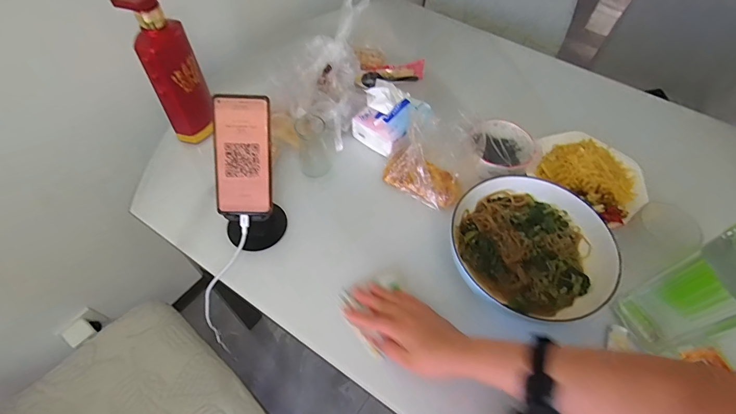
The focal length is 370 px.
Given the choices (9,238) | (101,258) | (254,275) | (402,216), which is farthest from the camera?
(101,258)

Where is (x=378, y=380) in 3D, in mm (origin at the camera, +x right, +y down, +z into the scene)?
(13, 222, 476)

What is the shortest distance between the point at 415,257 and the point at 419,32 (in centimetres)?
60.1

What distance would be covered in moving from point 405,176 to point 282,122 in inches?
9.34

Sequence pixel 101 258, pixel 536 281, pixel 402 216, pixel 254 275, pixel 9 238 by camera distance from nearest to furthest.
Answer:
pixel 536 281 < pixel 254 275 < pixel 402 216 < pixel 9 238 < pixel 101 258

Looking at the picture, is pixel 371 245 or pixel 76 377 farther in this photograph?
pixel 76 377

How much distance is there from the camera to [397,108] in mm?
676

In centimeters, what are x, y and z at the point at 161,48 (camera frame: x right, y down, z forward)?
(-30.7, -23.6, 55.3)

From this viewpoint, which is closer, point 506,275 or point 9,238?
point 506,275

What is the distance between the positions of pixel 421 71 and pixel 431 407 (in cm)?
64.0

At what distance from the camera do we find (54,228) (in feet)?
3.106

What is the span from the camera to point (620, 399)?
33.3 centimetres

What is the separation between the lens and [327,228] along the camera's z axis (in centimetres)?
65.0

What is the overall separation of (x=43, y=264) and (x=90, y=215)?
16.8 cm

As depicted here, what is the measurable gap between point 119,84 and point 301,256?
0.910 m

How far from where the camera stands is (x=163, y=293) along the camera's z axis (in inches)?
44.17

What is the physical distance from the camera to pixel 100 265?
101.2 cm

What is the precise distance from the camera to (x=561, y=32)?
3.674 ft

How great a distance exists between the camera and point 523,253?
54.8 centimetres

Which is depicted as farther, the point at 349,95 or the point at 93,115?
the point at 93,115

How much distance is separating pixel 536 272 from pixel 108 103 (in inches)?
47.92

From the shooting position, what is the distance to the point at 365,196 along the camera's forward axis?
0.657 meters

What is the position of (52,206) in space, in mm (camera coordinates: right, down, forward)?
(-809, -2, 954)
